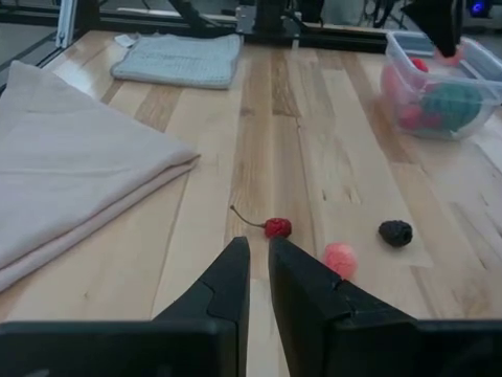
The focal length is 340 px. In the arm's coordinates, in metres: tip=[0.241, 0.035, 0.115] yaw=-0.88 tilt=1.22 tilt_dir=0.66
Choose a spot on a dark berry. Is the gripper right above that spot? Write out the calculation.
Dark berry: at (395, 230)
Where the gripper would land: below the image
Gap right in the image ~ 0.140 m
Gap up in the image ~ 0.121 m
Image right, in the arm's axes = (cos(yaw), sin(yaw)) = (cos(-0.88), sin(-0.88)) = (0.637, -0.771)
Image up, in the arm's axes = (-sin(yaw), cos(yaw)) = (0.771, 0.637)
Move = gap right * image right + gap up * image up = 0.140 * (0.637, -0.771) + 0.121 * (0.771, 0.637) = (0.182, -0.031) m
Goal = tip + move = (0.241, 0.035) + (0.182, -0.031) = (0.423, 0.004) m
Distance to move = sqrt(0.182**2 + (-0.031)**2) = 0.185 m
Lined up (within 0.02 m)? 0.185 >= 0.02, so no
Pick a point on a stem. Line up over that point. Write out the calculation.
Stem: at (232, 208)
Where the gripper would land: below the image
Gap right in the image ~ 0.006 m
Gap up in the image ~ 0.155 m
Image right, in the arm's axes = (cos(yaw), sin(yaw)) = (cos(-0.88), sin(-0.88)) = (0.637, -0.771)
Image up, in the arm's axes = (-sin(yaw), cos(yaw)) = (0.771, 0.637)
Move = gap right * image right + gap up * image up = 0.006 * (0.637, -0.771) + 0.155 * (0.771, 0.637) = (0.123, 0.094) m
Goal = tip + move = (0.241, 0.035) + (0.123, 0.094) = (0.364, 0.129) m
Distance to move = sqrt(0.123**2 + 0.094**2) = 0.155 m
Lined up before the move (within 0.02 m)? 0.155 >= 0.02, so no
